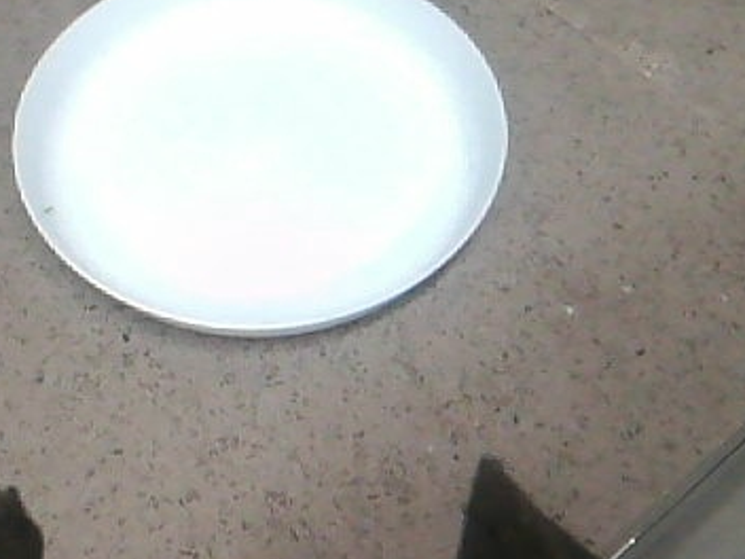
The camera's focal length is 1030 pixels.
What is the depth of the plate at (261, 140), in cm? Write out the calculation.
Real size ≈ 18.3 cm
Opposite edges: (13, 146), (506, 146)
Size in the image = 506 - 13 = 493 px
Depth = focal length * real size / size in the image = 1030 * 18.3 / 493 = 38.2 cm
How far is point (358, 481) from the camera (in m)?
0.333
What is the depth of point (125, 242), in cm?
38.0
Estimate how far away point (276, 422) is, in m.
0.345
